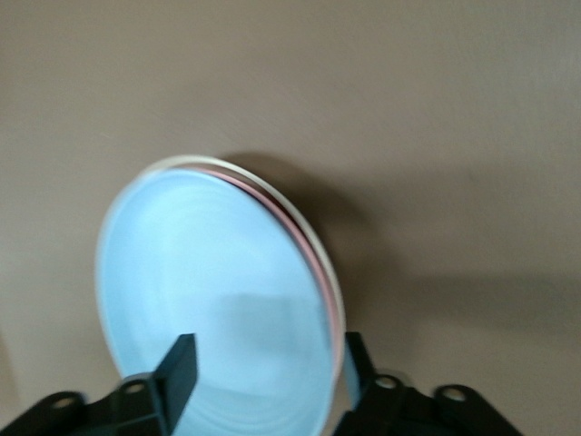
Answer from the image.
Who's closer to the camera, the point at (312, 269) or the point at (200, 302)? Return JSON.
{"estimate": "point at (312, 269)"}
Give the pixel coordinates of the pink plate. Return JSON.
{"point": [329, 297]}
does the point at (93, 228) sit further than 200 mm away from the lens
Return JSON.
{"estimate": true}
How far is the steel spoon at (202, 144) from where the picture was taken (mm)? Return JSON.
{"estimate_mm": null}
